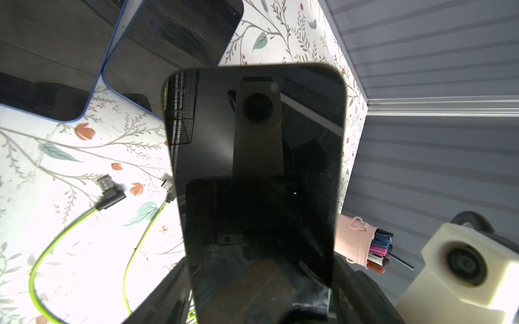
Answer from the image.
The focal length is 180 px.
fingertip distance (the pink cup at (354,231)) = 40.5 cm
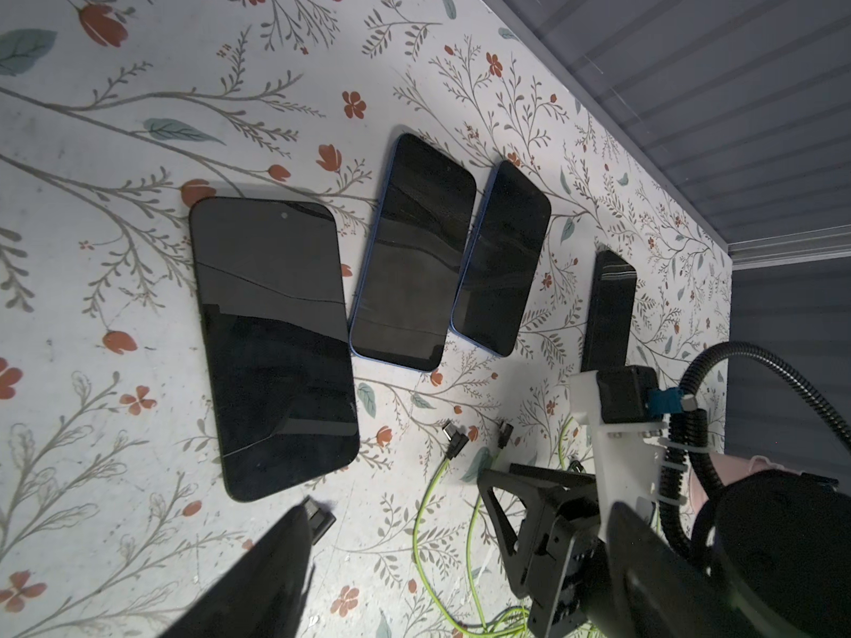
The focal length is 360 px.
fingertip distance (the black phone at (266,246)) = 16.3 cm
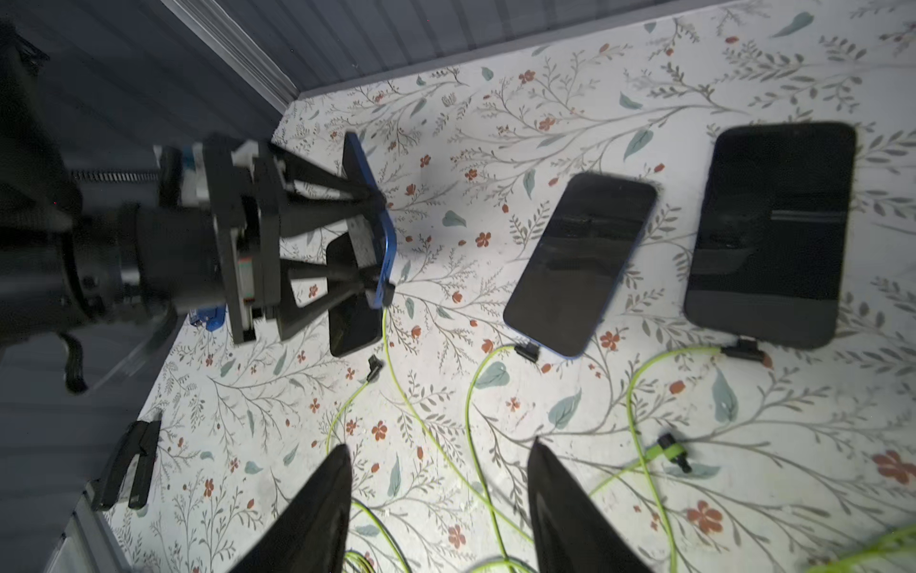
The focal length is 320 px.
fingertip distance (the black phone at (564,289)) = 20.0 cm
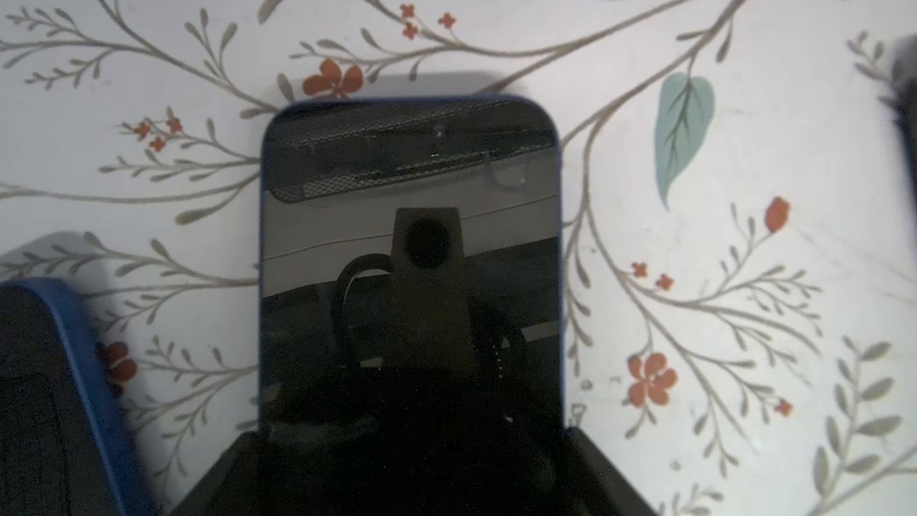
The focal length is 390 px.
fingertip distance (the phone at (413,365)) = 2.4 cm
